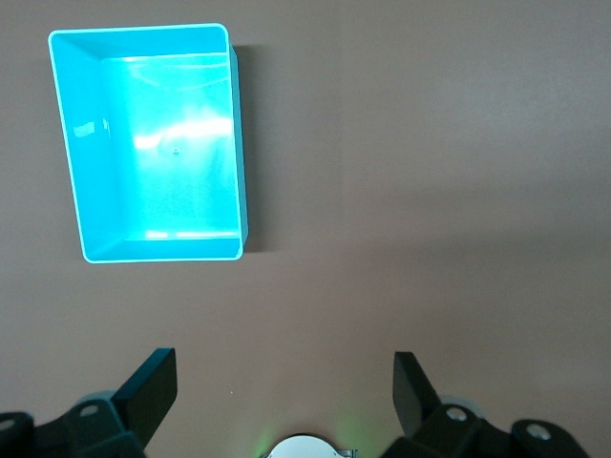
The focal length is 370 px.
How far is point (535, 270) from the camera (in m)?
0.645
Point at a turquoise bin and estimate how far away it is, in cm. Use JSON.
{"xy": [149, 94], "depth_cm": 59.7}
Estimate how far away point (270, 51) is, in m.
0.578
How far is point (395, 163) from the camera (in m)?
0.612
